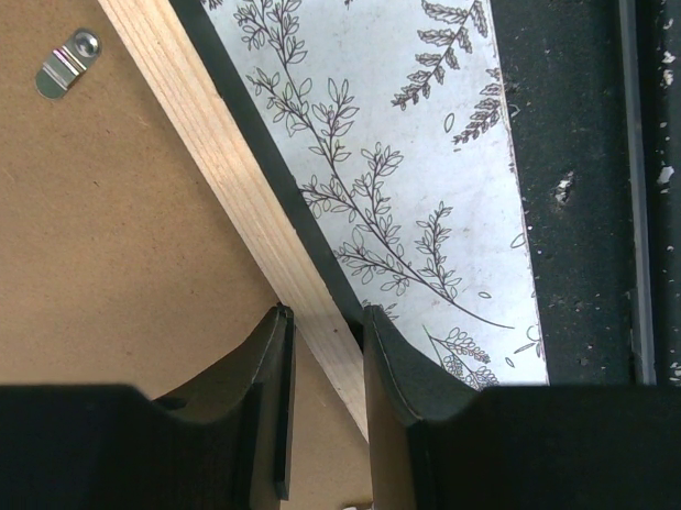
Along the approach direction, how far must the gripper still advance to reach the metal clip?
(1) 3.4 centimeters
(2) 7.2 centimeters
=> 1
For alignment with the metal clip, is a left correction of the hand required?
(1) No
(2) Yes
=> 2
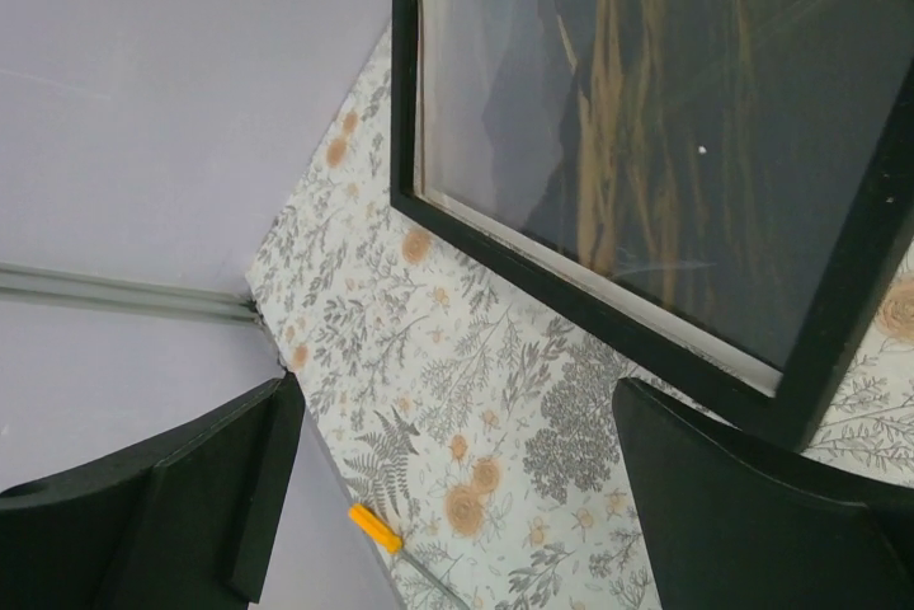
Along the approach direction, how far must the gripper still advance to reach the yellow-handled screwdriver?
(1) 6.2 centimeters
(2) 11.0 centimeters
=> 2
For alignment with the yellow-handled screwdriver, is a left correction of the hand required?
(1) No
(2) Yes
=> 2
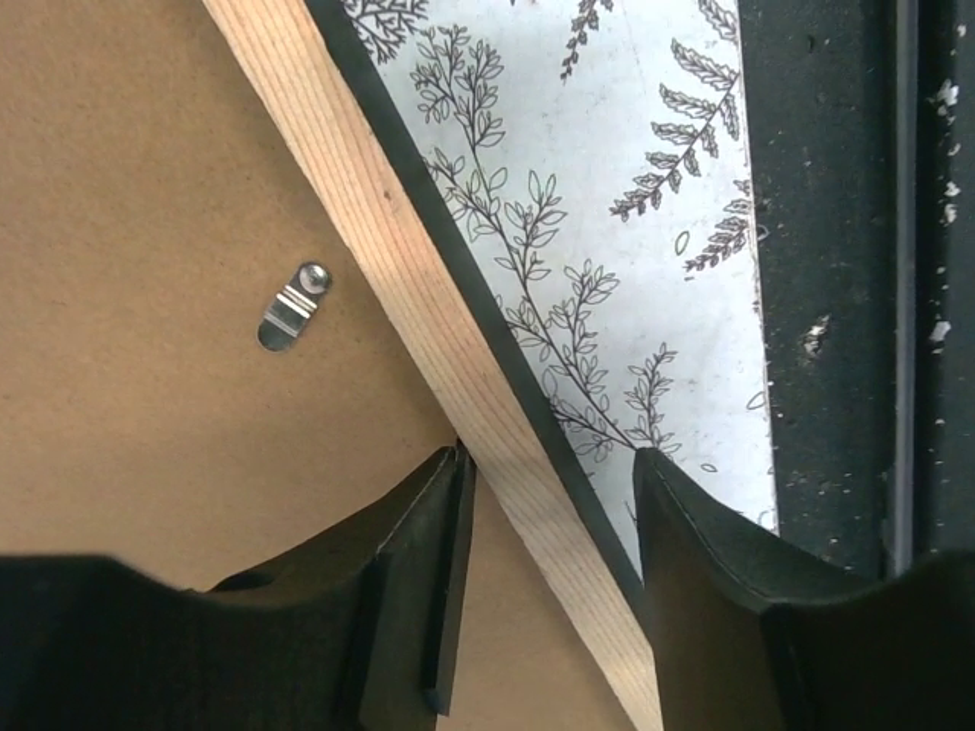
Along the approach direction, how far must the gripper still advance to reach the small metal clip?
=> 1.5 centimeters
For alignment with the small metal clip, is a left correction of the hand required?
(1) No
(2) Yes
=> 2
